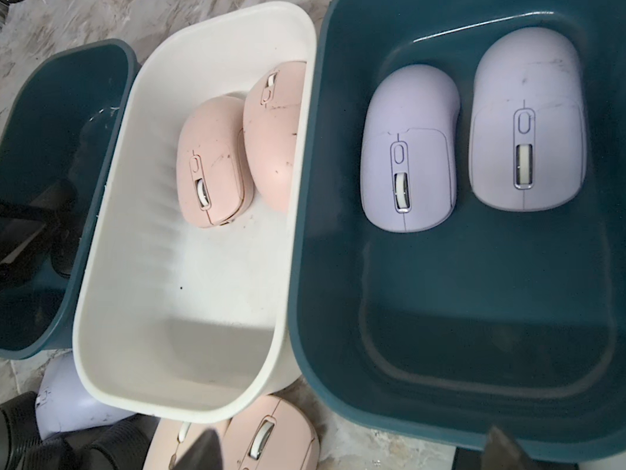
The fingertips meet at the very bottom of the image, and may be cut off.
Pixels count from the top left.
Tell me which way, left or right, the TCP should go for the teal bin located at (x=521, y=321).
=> Aligning the TCP with the teal bin located at (x=521, y=321) requires a shift to the right.
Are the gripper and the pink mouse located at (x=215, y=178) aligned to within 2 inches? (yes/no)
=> no
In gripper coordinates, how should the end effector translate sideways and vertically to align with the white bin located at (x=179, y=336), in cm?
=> In the gripper's frame, pointing the fingers straight at the white bin located at (x=179, y=336) calls for a shift of 13 centimetres left and 12 centimetres down.
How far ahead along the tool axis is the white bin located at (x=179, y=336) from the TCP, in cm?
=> Along where the gripper points, the separation between its tips and the white bin located at (x=179, y=336) is 17 centimetres.
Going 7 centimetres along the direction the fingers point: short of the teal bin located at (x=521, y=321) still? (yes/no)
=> yes
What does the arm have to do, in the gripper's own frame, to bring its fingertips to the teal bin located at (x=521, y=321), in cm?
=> The fingertips will meet the teal bin located at (x=521, y=321) after a gripper-frame move of 9 centimetres right, 5 centimetres down and 10 centimetres forward.
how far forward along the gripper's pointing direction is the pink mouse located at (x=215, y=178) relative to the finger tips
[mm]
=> The pink mouse located at (x=215, y=178) lies ahead of the gripper tips, along the gripper axis, by 210 millimetres.
